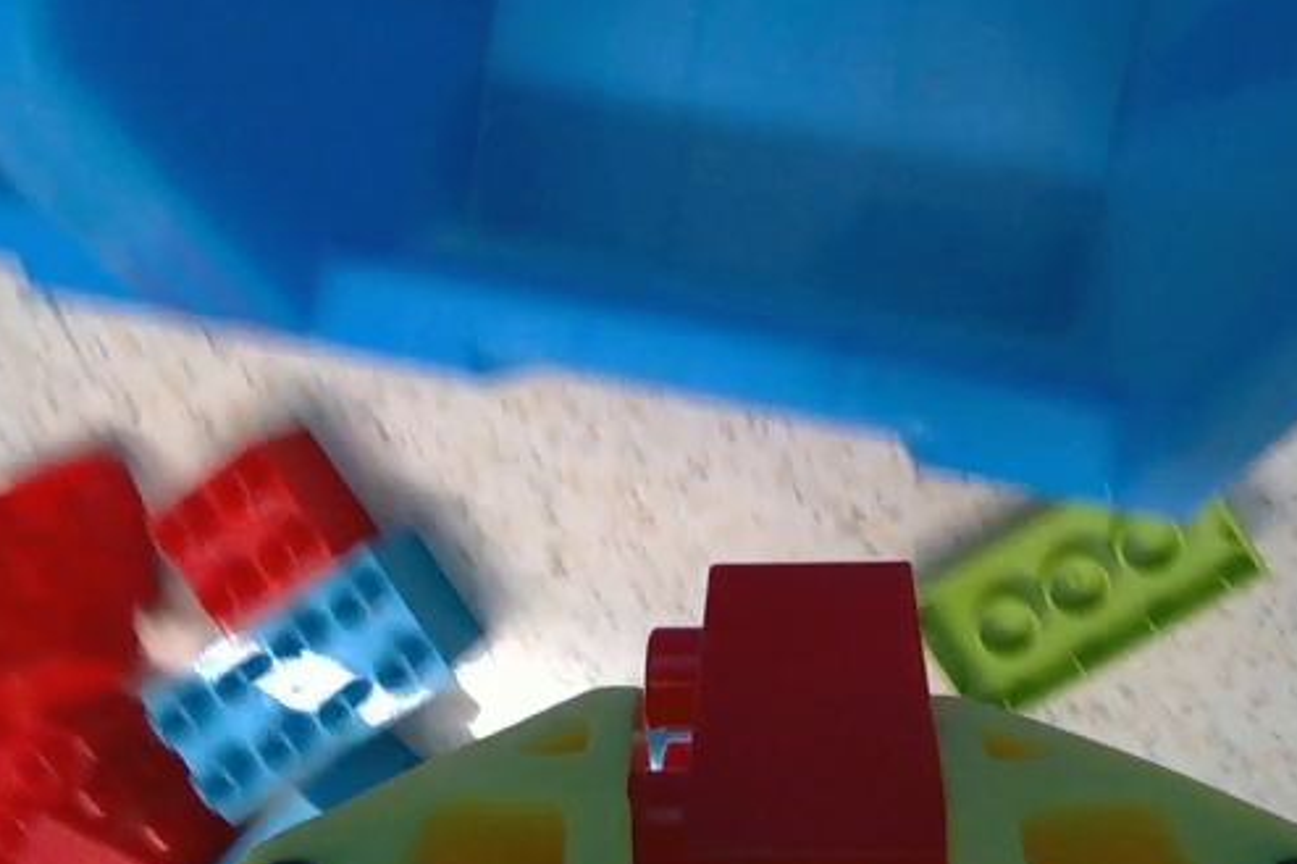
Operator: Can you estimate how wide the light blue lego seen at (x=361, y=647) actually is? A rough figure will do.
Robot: Approx. 3 cm
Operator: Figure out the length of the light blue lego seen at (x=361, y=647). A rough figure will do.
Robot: Approx. 7 cm
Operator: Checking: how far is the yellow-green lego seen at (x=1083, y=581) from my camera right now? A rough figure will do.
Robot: Approx. 20 cm
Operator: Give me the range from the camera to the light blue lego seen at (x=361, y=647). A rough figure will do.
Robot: Approx. 21 cm
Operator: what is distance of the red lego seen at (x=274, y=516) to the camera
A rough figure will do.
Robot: Approx. 21 cm
